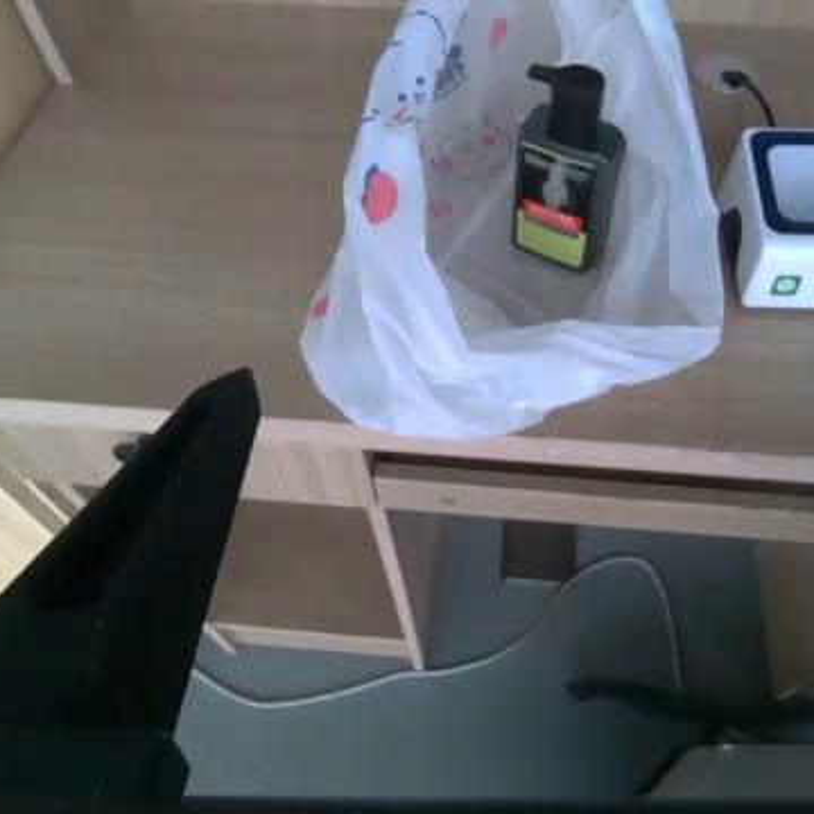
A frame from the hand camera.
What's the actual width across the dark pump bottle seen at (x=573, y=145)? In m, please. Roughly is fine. 0.06 meters
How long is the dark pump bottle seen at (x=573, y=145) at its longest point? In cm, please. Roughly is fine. 13 centimeters
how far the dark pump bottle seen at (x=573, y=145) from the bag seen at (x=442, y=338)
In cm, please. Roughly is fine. 17 centimeters
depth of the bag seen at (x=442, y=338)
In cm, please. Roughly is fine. 37 centimeters
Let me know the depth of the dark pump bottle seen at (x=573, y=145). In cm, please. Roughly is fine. 45 centimeters
